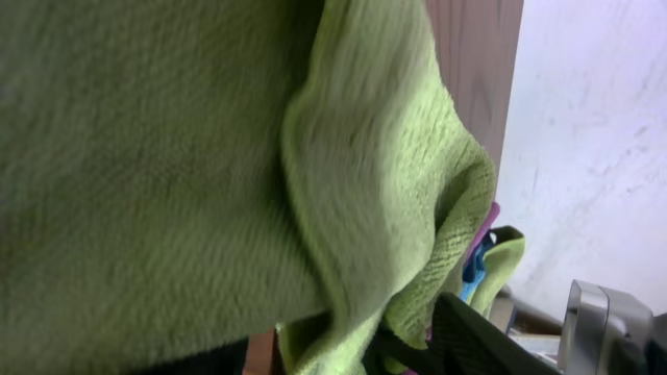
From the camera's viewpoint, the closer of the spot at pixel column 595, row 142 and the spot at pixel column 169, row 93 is the spot at pixel column 169, row 93.
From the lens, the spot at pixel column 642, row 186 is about 43.4 centimetres away.
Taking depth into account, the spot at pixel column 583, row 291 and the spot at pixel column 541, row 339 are 136.6 centimetres apart.
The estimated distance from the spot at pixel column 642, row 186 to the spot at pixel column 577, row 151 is 9.5 centimetres.
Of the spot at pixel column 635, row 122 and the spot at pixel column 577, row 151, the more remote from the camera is the spot at pixel column 577, row 151.
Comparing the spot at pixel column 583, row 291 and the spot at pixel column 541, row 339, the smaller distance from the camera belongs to the spot at pixel column 583, row 291.
